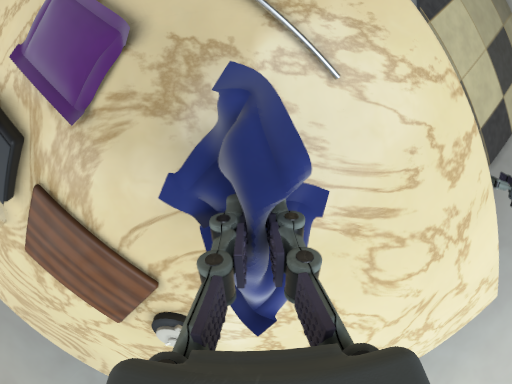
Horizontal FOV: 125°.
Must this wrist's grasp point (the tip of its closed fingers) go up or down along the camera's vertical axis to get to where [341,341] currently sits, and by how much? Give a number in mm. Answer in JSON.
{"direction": "down", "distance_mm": 31}

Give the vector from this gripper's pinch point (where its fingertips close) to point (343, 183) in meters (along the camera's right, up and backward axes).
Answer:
(0.104, 0.029, -0.128)

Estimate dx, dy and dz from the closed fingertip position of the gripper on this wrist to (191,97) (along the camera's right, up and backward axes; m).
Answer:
(-0.067, 0.116, -0.083)

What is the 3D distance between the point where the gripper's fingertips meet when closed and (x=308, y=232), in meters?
0.059

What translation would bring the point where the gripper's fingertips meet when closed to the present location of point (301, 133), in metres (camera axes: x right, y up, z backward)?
(0.048, 0.081, -0.102)

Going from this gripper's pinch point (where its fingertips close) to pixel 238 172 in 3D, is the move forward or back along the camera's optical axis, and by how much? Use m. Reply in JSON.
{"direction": "back", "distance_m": 0.026}

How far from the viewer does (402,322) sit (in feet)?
1.403

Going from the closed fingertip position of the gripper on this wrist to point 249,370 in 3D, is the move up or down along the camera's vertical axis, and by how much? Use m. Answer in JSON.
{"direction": "down", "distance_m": 0.021}

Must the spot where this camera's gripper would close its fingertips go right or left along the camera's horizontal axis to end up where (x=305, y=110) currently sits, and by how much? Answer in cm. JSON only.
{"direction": "right", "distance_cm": 5.1}

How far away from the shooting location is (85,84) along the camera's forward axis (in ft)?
0.650

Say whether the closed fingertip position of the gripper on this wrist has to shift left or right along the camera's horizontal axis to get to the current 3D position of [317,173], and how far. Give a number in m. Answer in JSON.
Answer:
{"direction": "right", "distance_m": 0.070}

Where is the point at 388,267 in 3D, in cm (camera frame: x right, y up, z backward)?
(22.1, -12.6, -33.5)

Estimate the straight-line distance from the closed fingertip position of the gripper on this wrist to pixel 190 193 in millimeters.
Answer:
65

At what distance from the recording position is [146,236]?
0.295 m

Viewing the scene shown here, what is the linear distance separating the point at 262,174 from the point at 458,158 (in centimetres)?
33.1

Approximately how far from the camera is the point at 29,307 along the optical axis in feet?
1.405

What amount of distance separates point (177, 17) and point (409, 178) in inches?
13.23

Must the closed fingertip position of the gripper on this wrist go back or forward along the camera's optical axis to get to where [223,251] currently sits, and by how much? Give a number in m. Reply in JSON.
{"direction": "back", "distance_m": 0.041}

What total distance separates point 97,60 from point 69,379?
5.117ft

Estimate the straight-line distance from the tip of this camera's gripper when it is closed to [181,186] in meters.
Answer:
0.070
